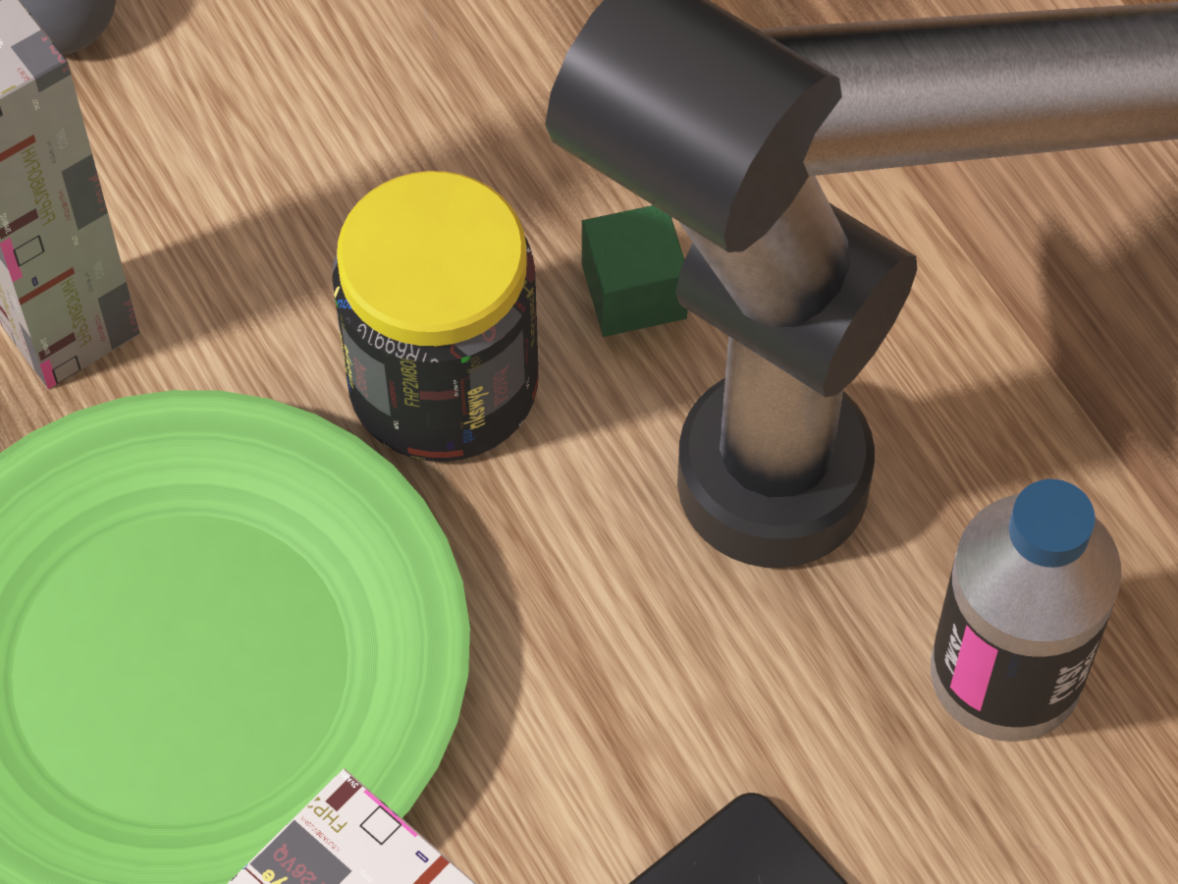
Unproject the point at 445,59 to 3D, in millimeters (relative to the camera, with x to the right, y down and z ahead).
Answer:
(-66, -175, 1358)

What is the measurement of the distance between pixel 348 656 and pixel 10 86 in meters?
0.271

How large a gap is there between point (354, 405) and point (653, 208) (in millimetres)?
153

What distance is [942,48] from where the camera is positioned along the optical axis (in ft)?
3.063

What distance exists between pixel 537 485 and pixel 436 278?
0.122 metres

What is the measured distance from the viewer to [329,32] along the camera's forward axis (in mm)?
1365

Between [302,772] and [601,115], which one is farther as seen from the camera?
[302,772]

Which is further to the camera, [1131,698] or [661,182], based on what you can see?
[1131,698]

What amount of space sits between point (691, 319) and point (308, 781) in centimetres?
26.7

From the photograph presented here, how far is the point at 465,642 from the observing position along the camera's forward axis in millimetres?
1197

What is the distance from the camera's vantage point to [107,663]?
1.211 meters

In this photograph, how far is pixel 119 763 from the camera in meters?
1.191

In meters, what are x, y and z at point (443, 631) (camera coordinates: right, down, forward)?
(-0.059, 0.076, 1.202)

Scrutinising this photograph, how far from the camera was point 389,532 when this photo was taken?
4.024ft

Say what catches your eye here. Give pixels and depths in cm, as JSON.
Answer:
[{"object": "jar", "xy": [437, 315], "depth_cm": 116.5}, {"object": "bottle", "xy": [1025, 612], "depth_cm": 110.8}]

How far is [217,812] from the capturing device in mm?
1181

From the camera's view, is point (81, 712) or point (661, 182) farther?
point (81, 712)

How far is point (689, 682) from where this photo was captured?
3.975ft
